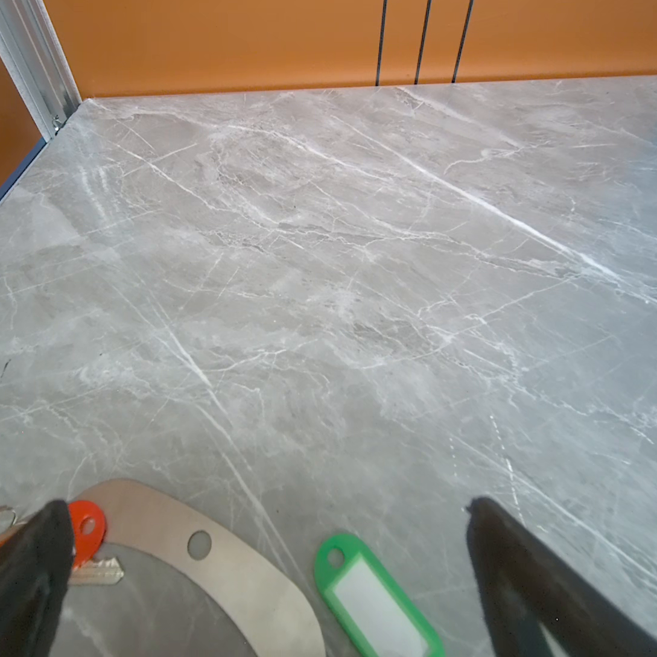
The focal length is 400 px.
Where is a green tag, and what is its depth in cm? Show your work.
Location: (384, 622)
Endpoints: (345, 631), (400, 587)
Size in the image = √((400 - 345)² + (631 - 587)²) = 70 px
Real size ≈ 2.2 cm
Depth = focal length × real size / size in the image = 400 × 2.2 / 70 = 12.6 cm
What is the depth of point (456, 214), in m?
0.252
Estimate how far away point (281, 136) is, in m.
0.328
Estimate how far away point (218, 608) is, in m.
0.139
